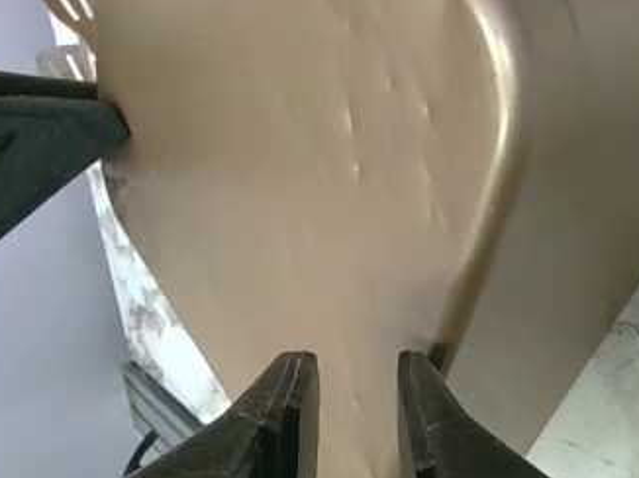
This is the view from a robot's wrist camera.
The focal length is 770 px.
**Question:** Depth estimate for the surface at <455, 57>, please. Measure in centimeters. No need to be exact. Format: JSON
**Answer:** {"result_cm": 11}

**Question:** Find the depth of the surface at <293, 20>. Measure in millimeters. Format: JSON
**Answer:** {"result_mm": 154}

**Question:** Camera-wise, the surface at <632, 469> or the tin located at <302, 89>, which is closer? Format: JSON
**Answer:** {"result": "tin located at <302, 89>"}

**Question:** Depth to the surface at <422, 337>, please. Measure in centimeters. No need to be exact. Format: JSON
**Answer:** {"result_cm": 14}

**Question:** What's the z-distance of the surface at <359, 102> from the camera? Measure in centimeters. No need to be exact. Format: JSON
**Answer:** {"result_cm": 14}

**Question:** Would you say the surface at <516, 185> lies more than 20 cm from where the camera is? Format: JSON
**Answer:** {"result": false}

